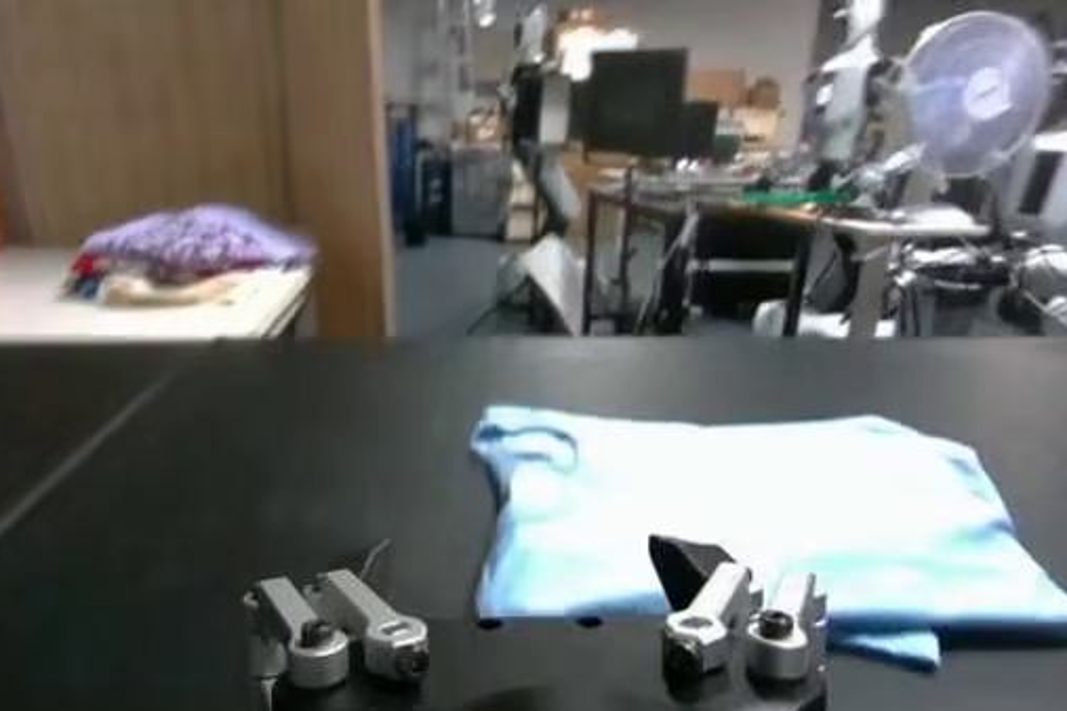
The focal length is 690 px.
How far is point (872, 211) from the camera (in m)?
1.819
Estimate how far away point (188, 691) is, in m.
0.272
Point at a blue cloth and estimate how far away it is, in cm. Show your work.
Pixel: (859, 501)
Edge pixels: (501, 496), (1032, 558)
Span in the image = √((1032 − 501)² + (558 − 496)²) = 535 px
Physical span ≈ 27.7 cm
Distance = focal length × physical span / span in the image = 690 × 27.7 / 535 = 35.7 cm
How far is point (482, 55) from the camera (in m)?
6.760
